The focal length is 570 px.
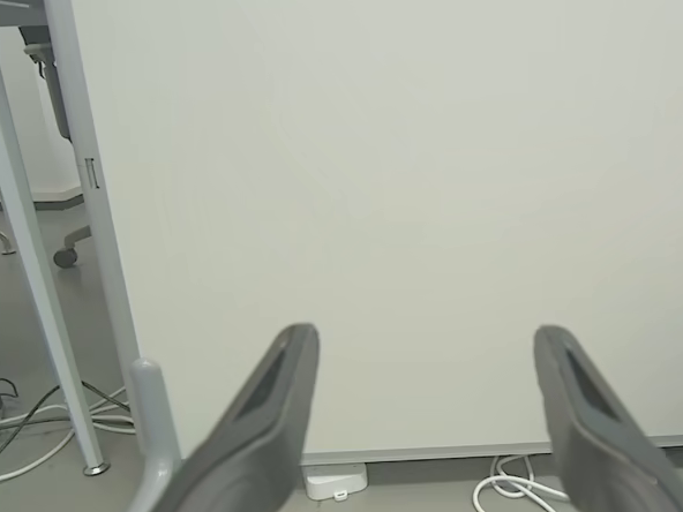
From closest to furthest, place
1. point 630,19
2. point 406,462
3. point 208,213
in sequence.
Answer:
point 630,19
point 208,213
point 406,462

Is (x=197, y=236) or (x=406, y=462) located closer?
(x=197, y=236)

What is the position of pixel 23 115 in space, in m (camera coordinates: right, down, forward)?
(-1.464, -0.648, 2.958)

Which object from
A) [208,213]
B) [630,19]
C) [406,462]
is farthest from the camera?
[406,462]

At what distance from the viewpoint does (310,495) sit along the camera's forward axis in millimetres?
854

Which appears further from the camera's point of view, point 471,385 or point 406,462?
point 406,462

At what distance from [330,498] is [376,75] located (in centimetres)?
61.5

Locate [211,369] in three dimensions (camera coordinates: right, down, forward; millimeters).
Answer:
(-176, 159, 814)

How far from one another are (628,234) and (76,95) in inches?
27.16

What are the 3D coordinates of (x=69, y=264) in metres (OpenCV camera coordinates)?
(-0.964, 0.039, 2.226)

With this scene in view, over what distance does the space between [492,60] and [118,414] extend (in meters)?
0.967

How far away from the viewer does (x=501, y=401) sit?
786mm

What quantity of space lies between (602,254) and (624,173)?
0.108 metres

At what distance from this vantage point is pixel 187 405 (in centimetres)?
83.7

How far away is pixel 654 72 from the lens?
630mm

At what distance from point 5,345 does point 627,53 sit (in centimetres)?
156.7

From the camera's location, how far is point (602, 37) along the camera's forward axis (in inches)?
24.72

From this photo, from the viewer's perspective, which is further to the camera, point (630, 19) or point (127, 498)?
point (127, 498)

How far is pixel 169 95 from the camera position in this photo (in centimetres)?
70.7

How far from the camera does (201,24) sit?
2.228 ft

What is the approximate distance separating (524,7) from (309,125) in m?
0.280

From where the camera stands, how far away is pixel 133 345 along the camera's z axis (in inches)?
32.04

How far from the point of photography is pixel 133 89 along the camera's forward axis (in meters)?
0.709
